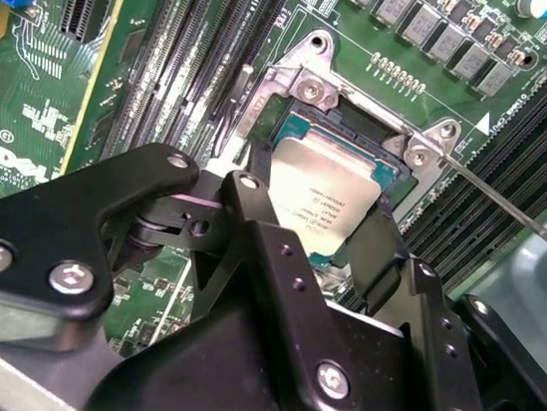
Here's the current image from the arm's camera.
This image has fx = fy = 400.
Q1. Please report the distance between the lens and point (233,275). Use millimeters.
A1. 90 millimeters

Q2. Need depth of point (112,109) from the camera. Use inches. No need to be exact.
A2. 5 inches

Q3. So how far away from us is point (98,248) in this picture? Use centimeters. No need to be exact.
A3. 7 centimeters

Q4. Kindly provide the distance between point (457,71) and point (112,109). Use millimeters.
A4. 113 millimeters

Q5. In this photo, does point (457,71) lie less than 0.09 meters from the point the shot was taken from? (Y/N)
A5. N

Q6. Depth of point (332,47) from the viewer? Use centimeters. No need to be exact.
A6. 13 centimeters

